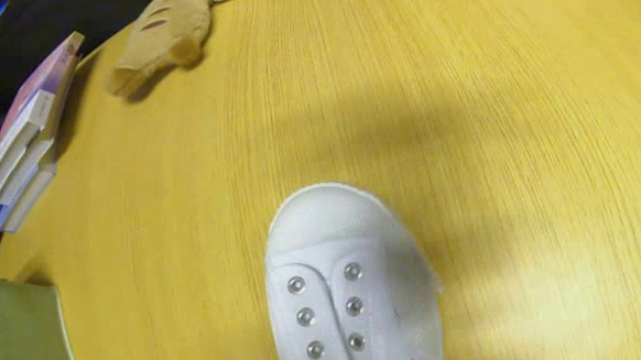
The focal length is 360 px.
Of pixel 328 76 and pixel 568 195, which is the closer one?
pixel 568 195

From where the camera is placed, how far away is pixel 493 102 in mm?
216

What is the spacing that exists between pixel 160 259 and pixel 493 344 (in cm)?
25.8

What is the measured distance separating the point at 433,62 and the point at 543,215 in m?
0.148

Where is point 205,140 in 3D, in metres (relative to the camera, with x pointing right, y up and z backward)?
(-0.098, 0.042, -0.296)

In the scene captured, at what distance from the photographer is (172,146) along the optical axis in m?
0.311

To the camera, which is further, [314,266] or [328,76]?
[328,76]

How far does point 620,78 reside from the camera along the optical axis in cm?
18.9

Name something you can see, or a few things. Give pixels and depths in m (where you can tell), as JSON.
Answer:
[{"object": "wood-grain tabletop", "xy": [587, 193], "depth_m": 0.172}, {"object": "tan plush", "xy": [167, 26]}, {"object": "white canvas shoe", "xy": [355, 347]}]

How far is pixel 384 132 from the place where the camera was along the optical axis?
23.5 centimetres

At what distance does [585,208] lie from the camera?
0.557ft

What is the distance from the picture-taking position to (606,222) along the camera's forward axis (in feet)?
0.530

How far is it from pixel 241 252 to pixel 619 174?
25.5cm

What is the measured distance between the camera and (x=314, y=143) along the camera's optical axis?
25.2cm

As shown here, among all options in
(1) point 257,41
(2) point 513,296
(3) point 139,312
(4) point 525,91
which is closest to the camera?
(2) point 513,296

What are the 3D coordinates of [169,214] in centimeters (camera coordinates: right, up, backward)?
(-12.7, -2.4, -28.4)

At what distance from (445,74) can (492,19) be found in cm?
8.1

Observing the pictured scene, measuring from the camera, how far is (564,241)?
0.168m
